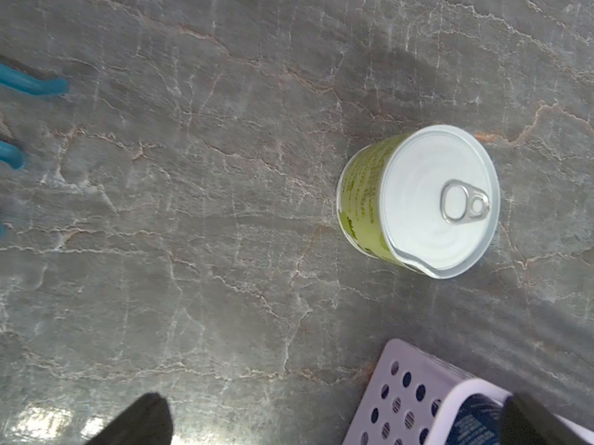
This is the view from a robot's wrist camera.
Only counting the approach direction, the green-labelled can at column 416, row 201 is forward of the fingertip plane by 10.0 cm.
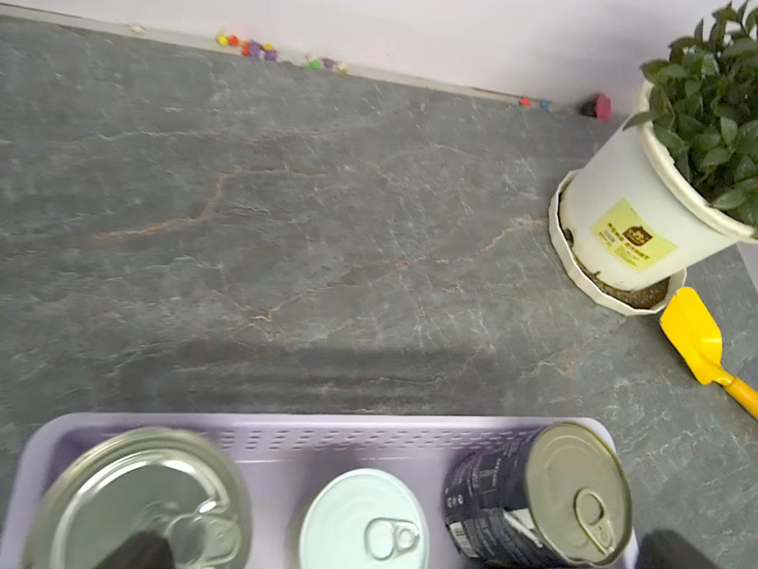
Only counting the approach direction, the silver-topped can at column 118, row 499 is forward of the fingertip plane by 8.3 cm.
